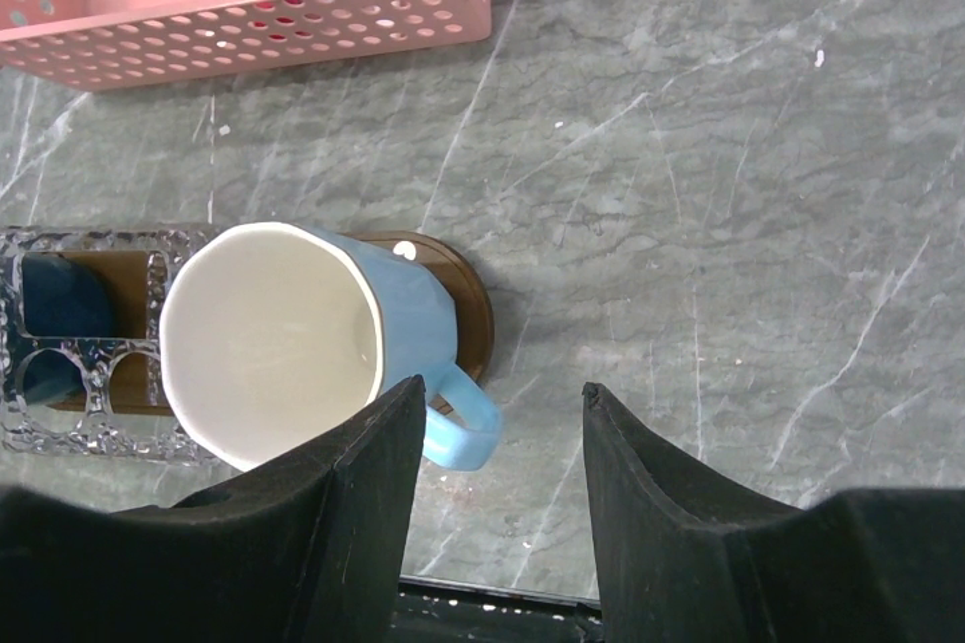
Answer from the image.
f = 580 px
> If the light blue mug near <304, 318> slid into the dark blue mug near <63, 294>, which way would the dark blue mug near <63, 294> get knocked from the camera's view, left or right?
Left
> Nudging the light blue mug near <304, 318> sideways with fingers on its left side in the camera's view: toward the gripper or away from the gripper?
Toward the gripper
